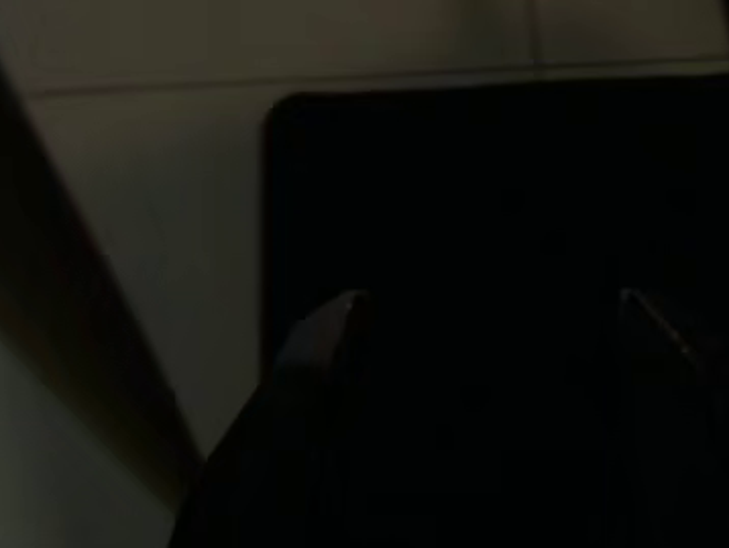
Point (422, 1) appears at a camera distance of 0.85 m.
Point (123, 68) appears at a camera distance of 0.86 m.
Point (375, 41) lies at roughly 0.85 m from the camera.
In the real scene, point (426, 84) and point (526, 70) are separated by 0.10 m, point to point.
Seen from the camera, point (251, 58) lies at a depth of 0.85 m.
